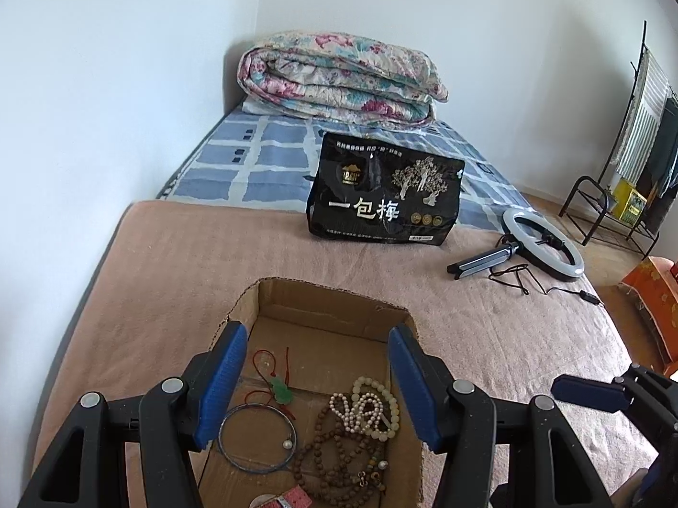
Before the grasp: does the black snack bag located at (386, 193) fit within a 6 cm grip aperture?

No.

If I'm looking through this camera, how far away is the black snack bag located at (386, 193)?

42.1 cm.

Which has the larger depth value, the pearl located at (288, 445) or the folded floral quilt located at (339, 78)?

The folded floral quilt.

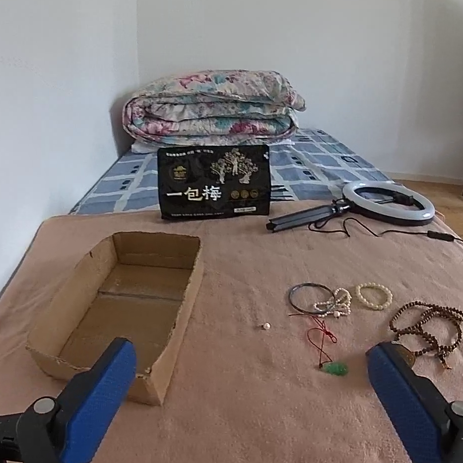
If I'm looking through this camera, how far away is the folded quilt located at (211, 106)?

111.6 cm.

Which has the larger depth value, the black snack bag located at (216, 188) or the loose pearl located at (264, 326)?

The black snack bag.

